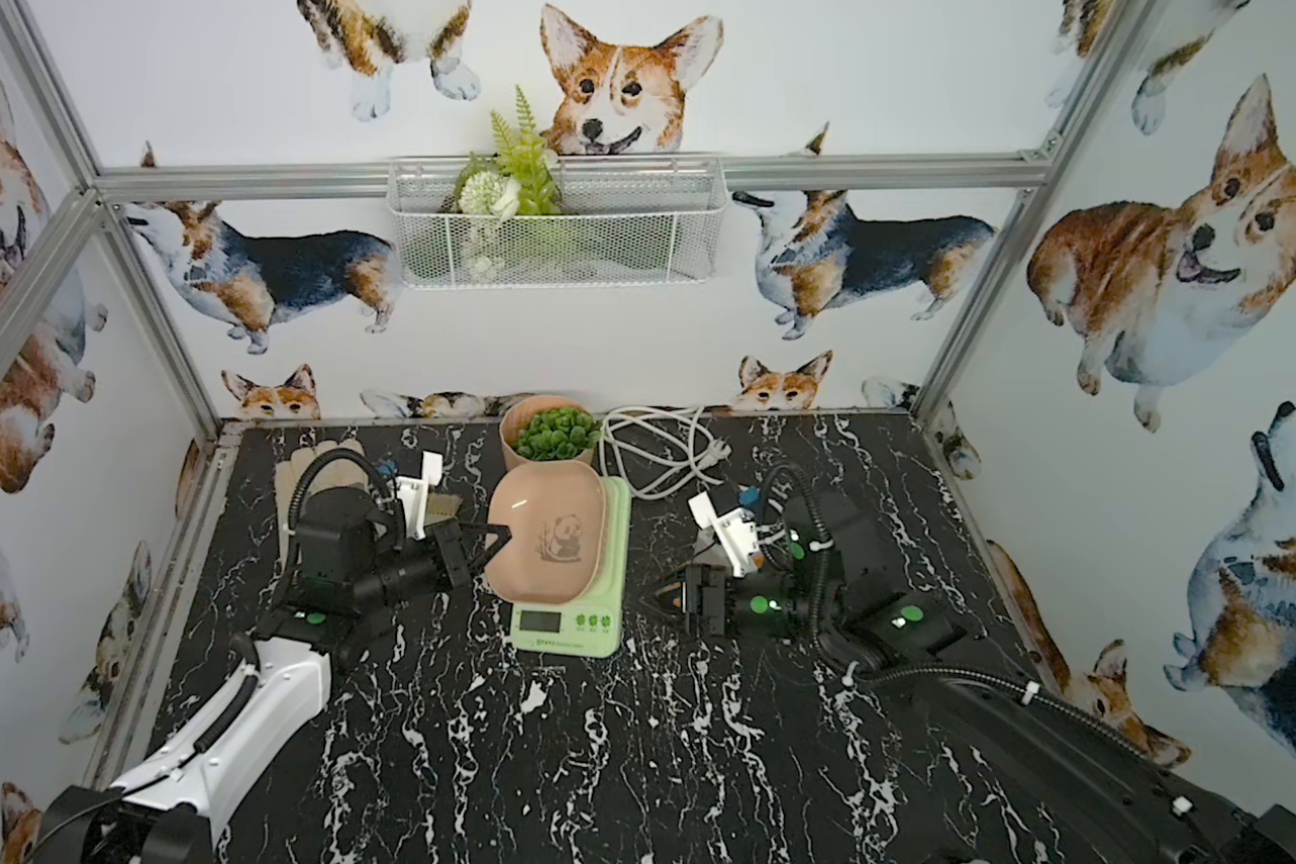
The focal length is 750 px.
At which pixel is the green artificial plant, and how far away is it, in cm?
(551, 437), 102.7 cm
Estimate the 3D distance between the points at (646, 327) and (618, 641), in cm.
58.3
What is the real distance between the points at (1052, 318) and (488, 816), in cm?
94.9
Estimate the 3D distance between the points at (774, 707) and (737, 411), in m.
0.533
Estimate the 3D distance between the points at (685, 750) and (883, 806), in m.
0.225
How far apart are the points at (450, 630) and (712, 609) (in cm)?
43.4
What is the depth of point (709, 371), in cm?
122.1
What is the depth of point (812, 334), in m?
1.165
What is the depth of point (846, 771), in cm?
87.8
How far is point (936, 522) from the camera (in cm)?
110.9
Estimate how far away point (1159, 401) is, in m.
0.827
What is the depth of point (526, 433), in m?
1.054
